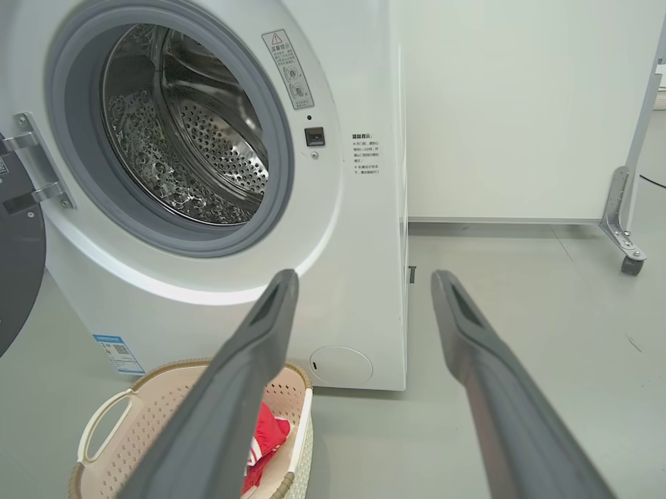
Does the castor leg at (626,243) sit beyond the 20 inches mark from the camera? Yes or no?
yes
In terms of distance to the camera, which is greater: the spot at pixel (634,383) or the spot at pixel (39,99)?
the spot at pixel (634,383)
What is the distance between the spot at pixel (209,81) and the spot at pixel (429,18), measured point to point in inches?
19.7 inches
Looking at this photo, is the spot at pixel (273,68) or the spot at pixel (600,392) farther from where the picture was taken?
the spot at pixel (600,392)
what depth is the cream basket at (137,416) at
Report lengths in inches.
19.4 inches
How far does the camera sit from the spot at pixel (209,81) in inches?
27.9 inches
